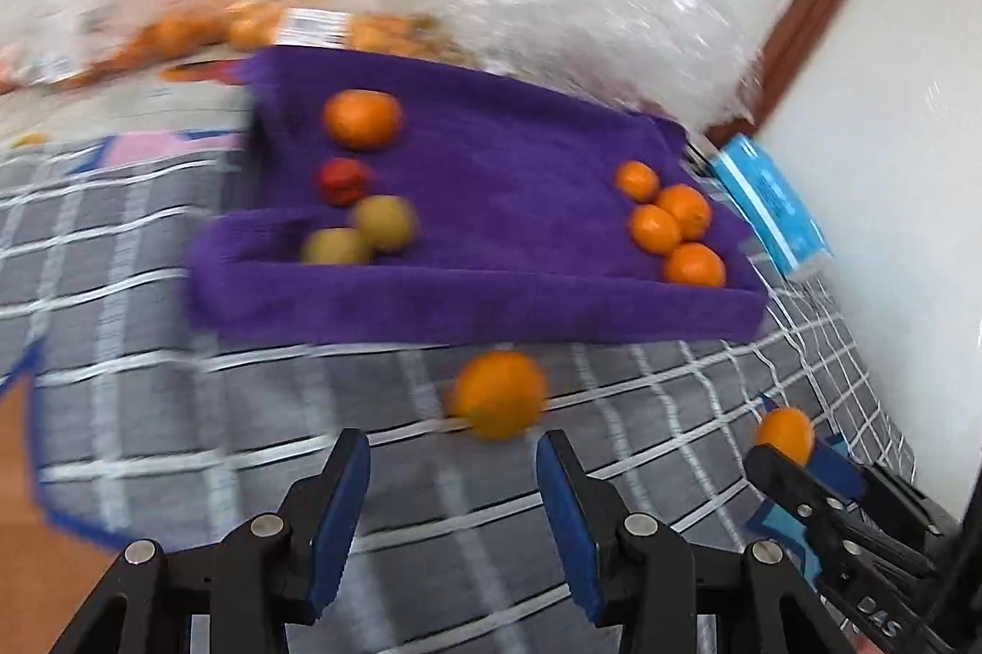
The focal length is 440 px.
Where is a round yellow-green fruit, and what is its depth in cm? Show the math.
Position in the image: (386, 219)
Opposite edges: (367, 197), (407, 245)
Span in pixels = √((407 − 367)² + (245 − 197)²) = 62 px
Actual span ≈ 2.9 cm
Distance from the camera = focal length × actual span / span in pixels = 440 × 2.9 / 62 = 20.6 cm
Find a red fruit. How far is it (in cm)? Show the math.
Position in the image: (342, 180)
Opposite edges: (324, 199), (361, 163)
Span in pixels = √((361 − 324)² + (199 − 163)²) = 52 px
Actual span ≈ 2.5 cm
Distance from the camera = focal length × actual span / span in pixels = 440 × 2.5 / 52 = 21.2 cm
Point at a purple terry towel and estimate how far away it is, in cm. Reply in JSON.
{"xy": [506, 167], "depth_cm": 27.9}
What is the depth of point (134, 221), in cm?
16.8
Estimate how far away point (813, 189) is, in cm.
47.9
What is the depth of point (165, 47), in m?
0.25
